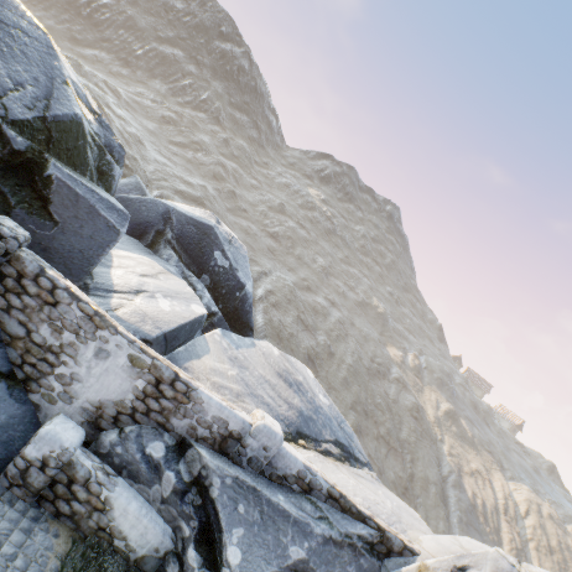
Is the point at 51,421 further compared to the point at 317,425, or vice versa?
the point at 317,425

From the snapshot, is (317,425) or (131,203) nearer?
(317,425)

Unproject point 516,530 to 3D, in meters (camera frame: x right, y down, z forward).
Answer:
(24.03, 25.39, 46.61)

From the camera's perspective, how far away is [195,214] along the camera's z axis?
17.0 m

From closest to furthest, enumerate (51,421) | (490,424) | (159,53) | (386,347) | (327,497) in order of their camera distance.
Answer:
(51,421)
(327,497)
(386,347)
(159,53)
(490,424)

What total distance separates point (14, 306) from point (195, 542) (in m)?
5.30

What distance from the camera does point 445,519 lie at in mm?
38506

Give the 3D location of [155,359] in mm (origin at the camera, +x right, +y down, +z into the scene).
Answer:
(-2580, 1400, 7735)

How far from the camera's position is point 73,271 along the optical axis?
9607 mm

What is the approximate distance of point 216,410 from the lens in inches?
320

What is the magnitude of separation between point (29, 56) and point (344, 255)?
70.8 meters

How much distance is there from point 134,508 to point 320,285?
50.0m

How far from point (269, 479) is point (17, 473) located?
4.66m

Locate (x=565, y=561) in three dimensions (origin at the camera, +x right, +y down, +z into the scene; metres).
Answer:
(28.99, 28.51, 47.15)

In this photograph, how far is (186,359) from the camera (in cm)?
1052

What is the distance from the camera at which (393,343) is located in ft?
210

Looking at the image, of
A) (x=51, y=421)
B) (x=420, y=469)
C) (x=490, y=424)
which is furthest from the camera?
(x=490, y=424)

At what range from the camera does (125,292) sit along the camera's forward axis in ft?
35.3

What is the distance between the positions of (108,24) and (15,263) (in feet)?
246

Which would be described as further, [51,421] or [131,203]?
[131,203]

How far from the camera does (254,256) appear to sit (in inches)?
1779

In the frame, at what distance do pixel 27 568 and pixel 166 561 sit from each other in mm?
2269

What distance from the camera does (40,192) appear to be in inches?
343
